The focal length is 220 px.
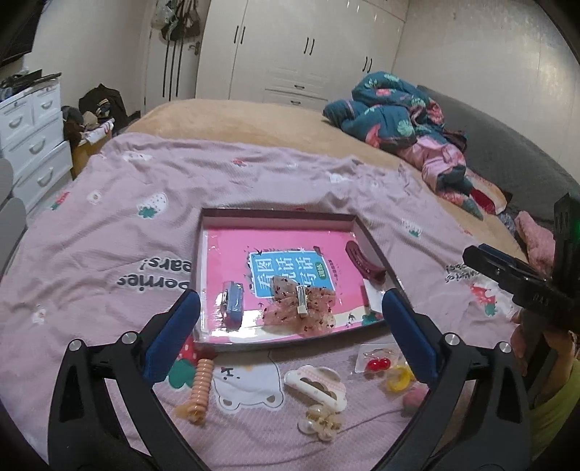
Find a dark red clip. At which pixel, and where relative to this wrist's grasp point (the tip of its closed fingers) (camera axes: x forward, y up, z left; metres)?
[363, 261], offset (0.255, -0.020, -0.132)

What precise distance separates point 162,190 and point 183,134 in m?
0.431

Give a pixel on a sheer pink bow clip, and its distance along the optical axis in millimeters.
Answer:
[301,306], 261 millimeters

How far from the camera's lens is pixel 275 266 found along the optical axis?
0.338 m

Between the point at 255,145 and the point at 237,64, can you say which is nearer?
the point at 255,145

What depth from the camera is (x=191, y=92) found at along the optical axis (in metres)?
2.382

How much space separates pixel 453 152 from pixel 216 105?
54.01 inches

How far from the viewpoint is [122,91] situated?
1.701 metres

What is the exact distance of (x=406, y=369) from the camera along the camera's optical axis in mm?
220

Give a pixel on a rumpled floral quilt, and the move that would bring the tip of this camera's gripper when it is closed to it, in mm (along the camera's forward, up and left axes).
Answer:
(392, 109), offset (934, 746, -596)

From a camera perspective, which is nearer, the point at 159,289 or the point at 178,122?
the point at 159,289

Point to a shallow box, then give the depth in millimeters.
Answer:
(279, 214), 399 millimeters

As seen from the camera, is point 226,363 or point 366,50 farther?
point 366,50

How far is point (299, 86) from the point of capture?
2.226 meters

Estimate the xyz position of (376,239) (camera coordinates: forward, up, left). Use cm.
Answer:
(44.4, -1.7, -18.2)

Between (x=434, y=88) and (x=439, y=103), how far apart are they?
1.261ft

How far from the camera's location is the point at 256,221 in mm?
391

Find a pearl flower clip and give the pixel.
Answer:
[321, 422]

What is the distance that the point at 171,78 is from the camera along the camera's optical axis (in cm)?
217.1

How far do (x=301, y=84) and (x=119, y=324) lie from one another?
9.015 ft

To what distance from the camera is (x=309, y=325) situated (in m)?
0.255

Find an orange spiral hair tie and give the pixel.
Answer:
(199, 390)

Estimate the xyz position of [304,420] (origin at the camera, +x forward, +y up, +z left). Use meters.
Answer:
(0.175, -0.204, -0.015)
